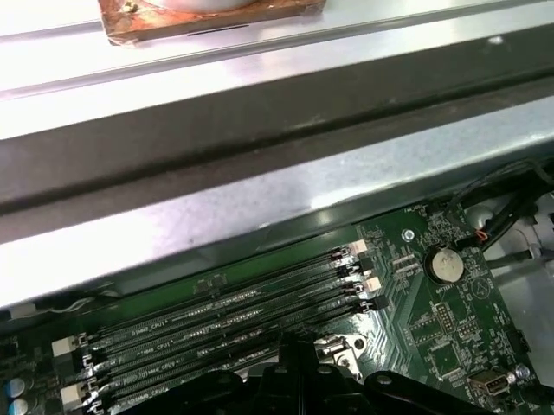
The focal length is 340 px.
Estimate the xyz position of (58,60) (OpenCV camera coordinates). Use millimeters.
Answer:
(-139, -97, 216)

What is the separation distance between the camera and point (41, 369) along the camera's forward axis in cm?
16.3

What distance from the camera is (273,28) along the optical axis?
248 millimetres

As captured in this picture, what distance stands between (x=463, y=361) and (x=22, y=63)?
321mm

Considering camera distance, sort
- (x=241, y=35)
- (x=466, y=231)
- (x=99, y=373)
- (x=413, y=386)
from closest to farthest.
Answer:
(x=413, y=386), (x=99, y=373), (x=466, y=231), (x=241, y=35)

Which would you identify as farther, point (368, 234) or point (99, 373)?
point (368, 234)

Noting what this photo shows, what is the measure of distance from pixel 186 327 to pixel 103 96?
152 millimetres

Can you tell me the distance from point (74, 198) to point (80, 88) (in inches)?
8.49

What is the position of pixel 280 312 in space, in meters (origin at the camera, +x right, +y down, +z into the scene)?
(0.003, 0.054, 0.184)

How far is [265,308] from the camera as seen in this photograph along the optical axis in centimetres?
18.4

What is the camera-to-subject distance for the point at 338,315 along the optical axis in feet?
0.616

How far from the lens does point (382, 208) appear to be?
0.638 feet

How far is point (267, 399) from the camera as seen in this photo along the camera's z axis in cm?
8.5

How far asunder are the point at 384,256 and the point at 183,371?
0.128 metres

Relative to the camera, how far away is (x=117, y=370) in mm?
166

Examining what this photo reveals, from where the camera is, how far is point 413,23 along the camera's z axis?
0.264 m

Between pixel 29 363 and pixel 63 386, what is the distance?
3.0 centimetres

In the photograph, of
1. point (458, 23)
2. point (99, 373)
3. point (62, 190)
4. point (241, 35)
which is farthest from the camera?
point (458, 23)

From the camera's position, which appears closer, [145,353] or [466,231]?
[145,353]

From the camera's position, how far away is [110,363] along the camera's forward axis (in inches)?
6.53

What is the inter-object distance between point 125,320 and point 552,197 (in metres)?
0.274

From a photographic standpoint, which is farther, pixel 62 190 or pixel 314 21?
pixel 314 21

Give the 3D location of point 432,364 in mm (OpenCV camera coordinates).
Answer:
(88, 86, 192)
